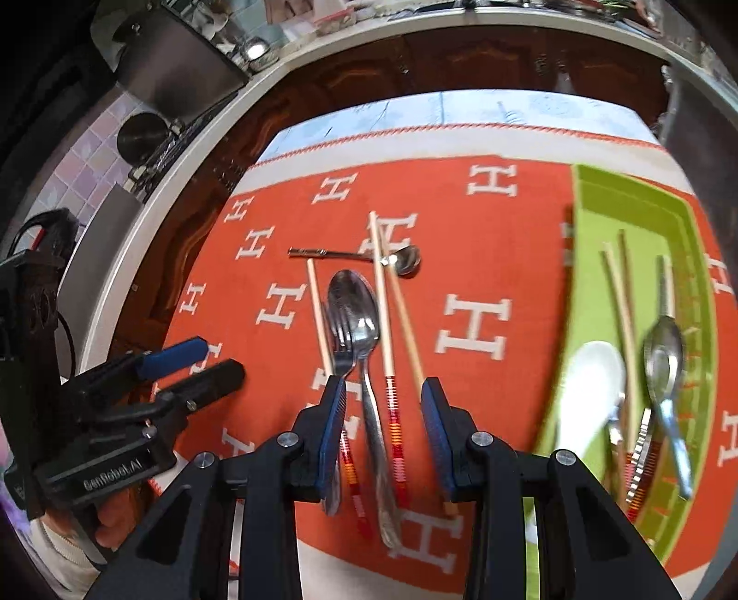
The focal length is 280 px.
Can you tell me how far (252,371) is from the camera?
0.24 m

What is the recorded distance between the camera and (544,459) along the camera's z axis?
0.07 m

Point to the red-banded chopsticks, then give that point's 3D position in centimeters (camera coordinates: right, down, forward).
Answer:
(392, 406), at (0.7, 5.9, 18.2)

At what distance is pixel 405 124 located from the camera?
0.33 m

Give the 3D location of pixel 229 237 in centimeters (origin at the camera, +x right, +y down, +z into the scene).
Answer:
(-21.4, -11.2, 34.5)

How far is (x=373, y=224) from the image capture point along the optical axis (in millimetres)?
241

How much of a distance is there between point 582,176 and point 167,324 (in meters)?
0.64

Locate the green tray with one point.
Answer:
(692, 240)

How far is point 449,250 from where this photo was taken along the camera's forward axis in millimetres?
219

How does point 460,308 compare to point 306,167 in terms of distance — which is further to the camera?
point 306,167

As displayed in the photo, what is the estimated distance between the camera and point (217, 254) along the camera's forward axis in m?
0.34

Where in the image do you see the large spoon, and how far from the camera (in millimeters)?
[354, 309], 207 millimeters

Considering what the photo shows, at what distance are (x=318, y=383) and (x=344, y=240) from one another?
13.4 cm

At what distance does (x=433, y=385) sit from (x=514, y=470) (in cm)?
5.1

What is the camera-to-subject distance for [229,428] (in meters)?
0.23

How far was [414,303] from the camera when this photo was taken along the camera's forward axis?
0.694 ft

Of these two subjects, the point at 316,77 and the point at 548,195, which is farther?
the point at 316,77

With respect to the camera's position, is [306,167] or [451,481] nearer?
[451,481]

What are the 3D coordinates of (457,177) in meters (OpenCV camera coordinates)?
(0.075, -0.137, 0.247)

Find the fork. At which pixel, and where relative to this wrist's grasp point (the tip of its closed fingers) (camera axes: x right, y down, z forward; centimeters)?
(344, 341), offset (-2.8, -1.9, 7.6)

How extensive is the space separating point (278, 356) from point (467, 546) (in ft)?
0.69
